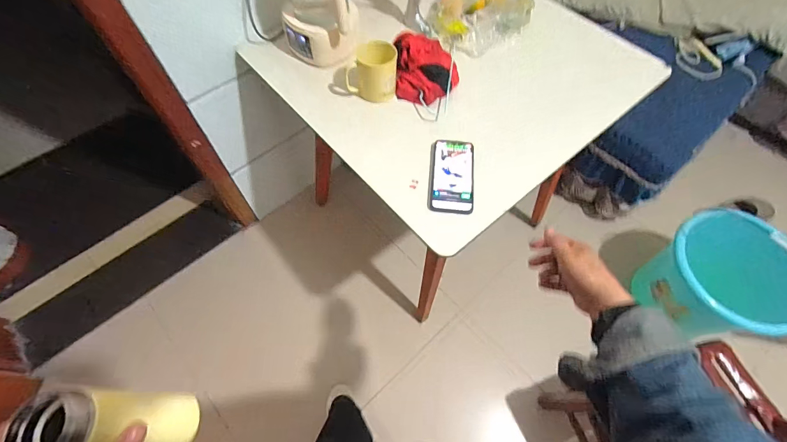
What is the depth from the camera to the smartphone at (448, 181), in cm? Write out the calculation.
Edge pixels: (454, 140), (450, 213)
Real size across the view ~ 14.6 cm
Size in the image = sqrt((454 - 450)**2 + (213 - 140)**2) = 73 px
Focal length ~ 370 px
Distance from the camera = focal length * real size / size in the image = 370 * 14.6 / 73 = 74.0 cm
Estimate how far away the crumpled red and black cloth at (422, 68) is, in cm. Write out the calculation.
Edge pixels: (424, 34), (424, 106)
Real size across the view ~ 16.6 cm
Size in the image = 106 - 34 = 72 px
Distance from the camera = focal length * real size / size in the image = 370 * 16.6 / 72 = 85.3 cm
